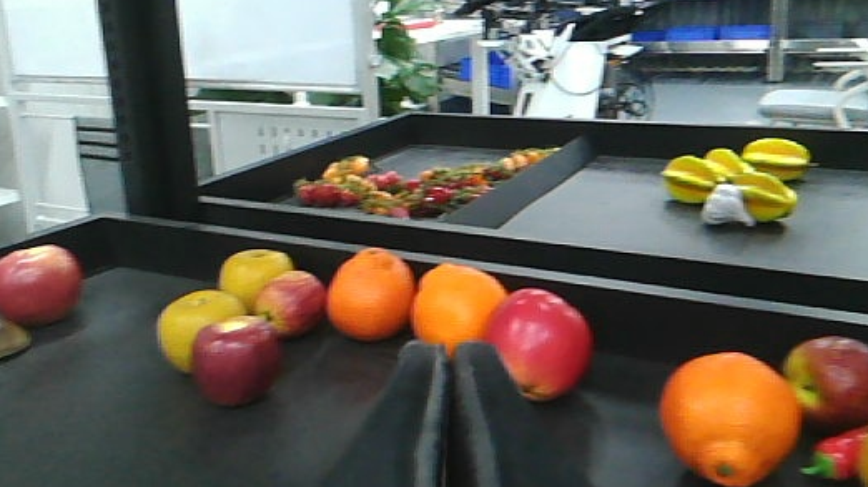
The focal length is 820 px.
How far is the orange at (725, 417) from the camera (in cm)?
59.1
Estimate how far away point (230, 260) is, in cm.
93.0
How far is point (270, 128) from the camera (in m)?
1.881
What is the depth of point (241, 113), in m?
1.910
